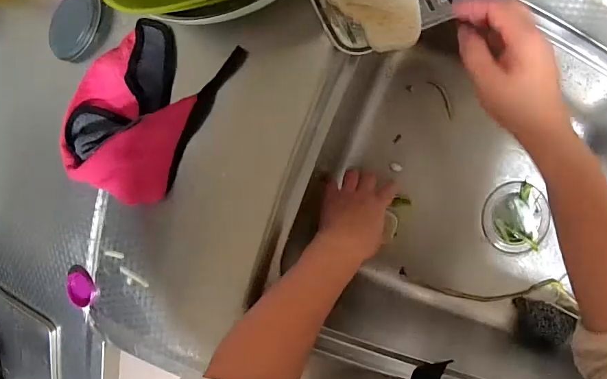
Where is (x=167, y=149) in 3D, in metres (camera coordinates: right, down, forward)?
(-0.134, -0.042, 0.399)

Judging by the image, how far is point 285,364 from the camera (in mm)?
323

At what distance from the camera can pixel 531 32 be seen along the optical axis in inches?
10.35

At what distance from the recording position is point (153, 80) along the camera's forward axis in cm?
40.9

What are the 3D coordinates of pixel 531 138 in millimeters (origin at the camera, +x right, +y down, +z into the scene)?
(156, -40, 264)

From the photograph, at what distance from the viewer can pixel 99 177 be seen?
1.265 feet

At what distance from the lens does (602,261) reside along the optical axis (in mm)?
253

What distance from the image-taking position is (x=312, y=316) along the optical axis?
0.36 meters

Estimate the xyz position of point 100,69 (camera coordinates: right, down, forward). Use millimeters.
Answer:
(-222, -132, 401)

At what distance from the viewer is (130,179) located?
394mm

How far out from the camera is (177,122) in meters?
0.40

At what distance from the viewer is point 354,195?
0.48 metres
